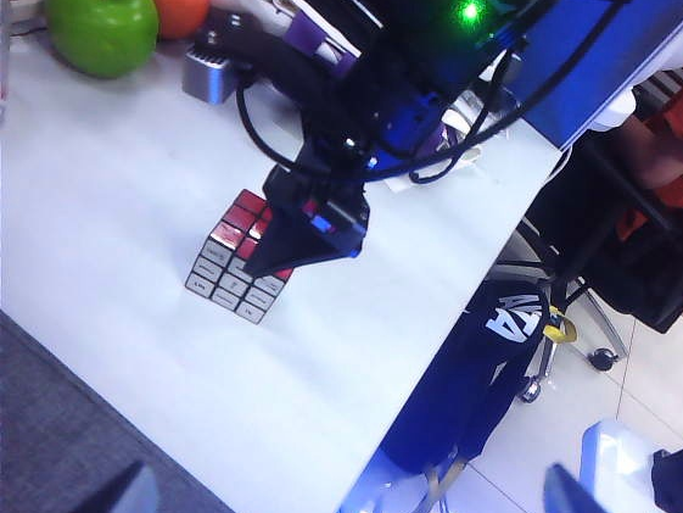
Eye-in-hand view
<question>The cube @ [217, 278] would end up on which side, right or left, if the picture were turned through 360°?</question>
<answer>Left.</answer>
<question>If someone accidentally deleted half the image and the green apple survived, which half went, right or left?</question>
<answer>Right.</answer>
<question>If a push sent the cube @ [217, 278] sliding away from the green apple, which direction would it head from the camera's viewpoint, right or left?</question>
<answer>Right.</answer>
